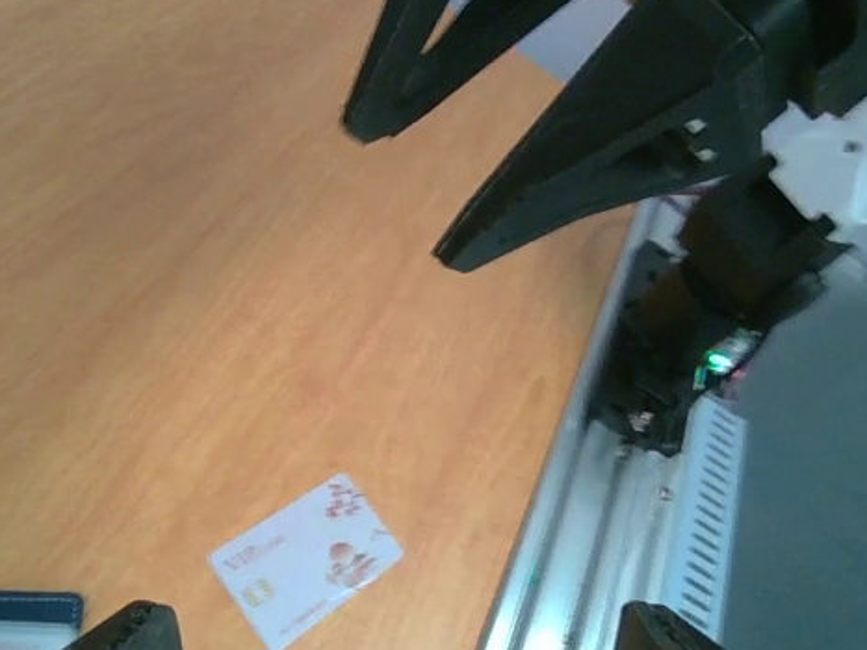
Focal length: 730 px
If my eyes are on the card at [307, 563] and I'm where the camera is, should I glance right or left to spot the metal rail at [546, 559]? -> right
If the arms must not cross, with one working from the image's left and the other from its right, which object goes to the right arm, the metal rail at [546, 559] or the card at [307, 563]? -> the metal rail
